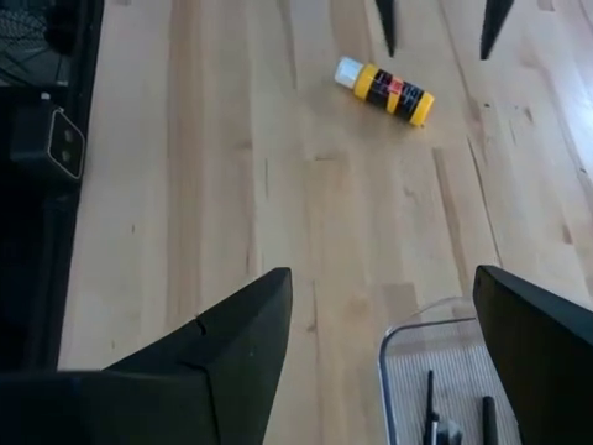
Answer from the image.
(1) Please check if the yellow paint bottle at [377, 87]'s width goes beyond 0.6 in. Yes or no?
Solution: yes
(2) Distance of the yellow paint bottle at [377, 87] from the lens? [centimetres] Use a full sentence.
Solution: From the lens, the yellow paint bottle at [377, 87] is about 39.4 cm away.
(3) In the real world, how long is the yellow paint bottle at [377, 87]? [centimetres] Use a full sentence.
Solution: The estimated length of the yellow paint bottle at [377, 87] is 10.0 cm.
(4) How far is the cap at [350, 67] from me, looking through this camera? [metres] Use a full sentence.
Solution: Measured from the camera, the cap at [350, 67] is 0.399 m away.
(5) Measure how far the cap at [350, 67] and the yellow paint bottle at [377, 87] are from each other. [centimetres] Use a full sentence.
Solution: Measured in 3D, the distance from the cap at [350, 67] to the yellow paint bottle at [377, 87] is 3.4 cm.
